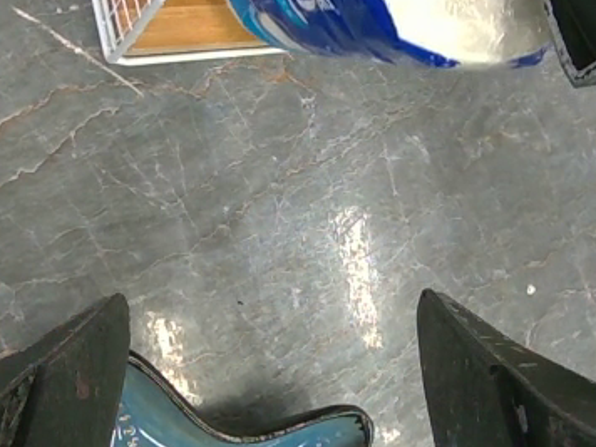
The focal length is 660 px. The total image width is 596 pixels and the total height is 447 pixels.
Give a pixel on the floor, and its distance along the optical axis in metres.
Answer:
(312, 131), 0.361 metres

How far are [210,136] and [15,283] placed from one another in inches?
4.57

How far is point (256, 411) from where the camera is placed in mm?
328

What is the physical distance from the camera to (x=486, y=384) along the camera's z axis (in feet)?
0.332

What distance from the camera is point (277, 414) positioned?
13.12 inches

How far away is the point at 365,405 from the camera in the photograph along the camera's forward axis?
36.0cm

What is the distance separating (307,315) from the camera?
34.7cm

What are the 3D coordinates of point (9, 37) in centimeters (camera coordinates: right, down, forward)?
(-12.9, -8.3, 28.7)

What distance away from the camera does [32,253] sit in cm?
28.4

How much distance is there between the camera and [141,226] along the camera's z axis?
308 millimetres

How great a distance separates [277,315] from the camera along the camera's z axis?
1.112ft

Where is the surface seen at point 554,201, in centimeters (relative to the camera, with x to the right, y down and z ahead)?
(17.5, -1.5, 45.1)

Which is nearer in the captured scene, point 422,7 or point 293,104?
point 422,7

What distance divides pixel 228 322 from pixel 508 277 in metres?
0.195

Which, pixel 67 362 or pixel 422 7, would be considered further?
pixel 422 7

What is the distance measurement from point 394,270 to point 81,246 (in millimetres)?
175

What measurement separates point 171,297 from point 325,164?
11.3cm

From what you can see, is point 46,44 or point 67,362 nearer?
point 67,362
